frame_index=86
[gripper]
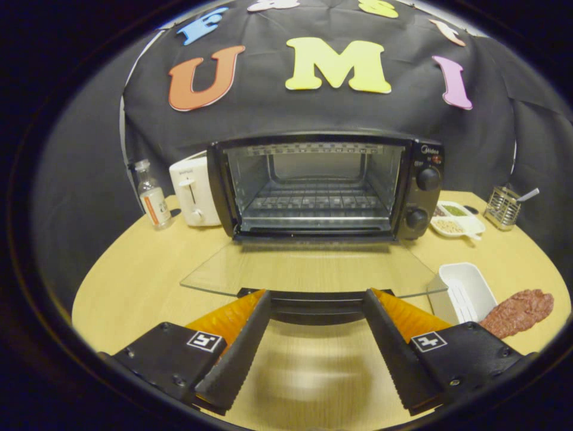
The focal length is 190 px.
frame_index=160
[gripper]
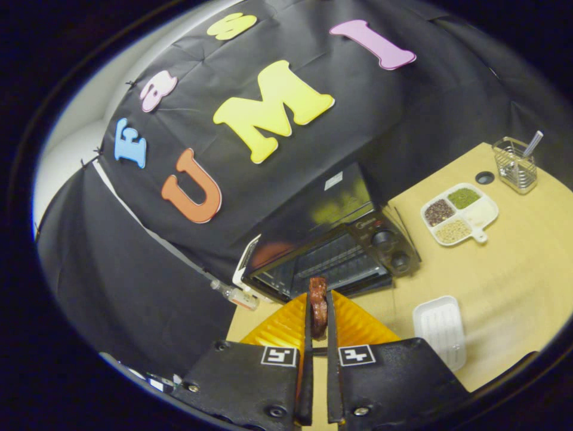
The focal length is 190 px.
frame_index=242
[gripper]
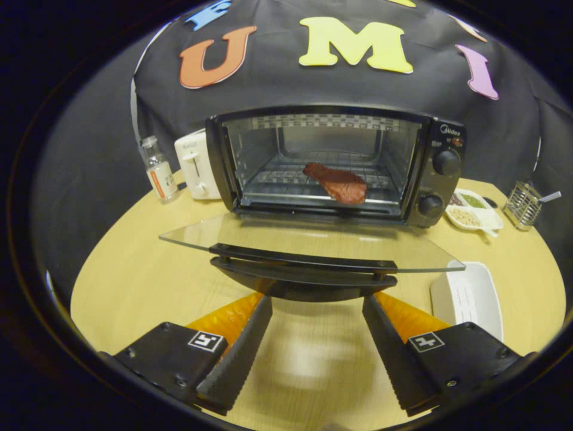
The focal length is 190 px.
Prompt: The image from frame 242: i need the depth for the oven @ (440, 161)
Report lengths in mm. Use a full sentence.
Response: The picture puts the oven @ (440, 161) at a depth of 167 mm.

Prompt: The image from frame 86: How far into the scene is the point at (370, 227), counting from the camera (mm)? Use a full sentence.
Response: The point at (370, 227) has a depth from the camera of 294 mm.

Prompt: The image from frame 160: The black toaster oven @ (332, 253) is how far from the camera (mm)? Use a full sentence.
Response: Along the camera's viewing axis, the black toaster oven @ (332, 253) is 498 mm out.

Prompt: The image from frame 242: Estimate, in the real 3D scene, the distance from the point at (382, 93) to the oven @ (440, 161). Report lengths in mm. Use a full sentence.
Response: A straight line from the point at (382, 93) to the oven @ (440, 161) would be 449 mm long.

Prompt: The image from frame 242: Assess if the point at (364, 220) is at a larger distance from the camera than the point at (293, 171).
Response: no

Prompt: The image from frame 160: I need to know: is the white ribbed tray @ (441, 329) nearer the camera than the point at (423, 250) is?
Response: yes

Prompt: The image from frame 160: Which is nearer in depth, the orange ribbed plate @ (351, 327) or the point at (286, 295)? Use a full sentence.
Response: The nearer to the camera, of the orange ribbed plate @ (351, 327) and the point at (286, 295), is the orange ribbed plate @ (351, 327).

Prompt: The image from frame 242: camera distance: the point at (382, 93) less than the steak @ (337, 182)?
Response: no

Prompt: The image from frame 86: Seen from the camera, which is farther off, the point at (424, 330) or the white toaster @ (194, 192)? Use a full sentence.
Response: In terms of distance to the camera, between the point at (424, 330) and the white toaster @ (194, 192) the larger belongs to the white toaster @ (194, 192).

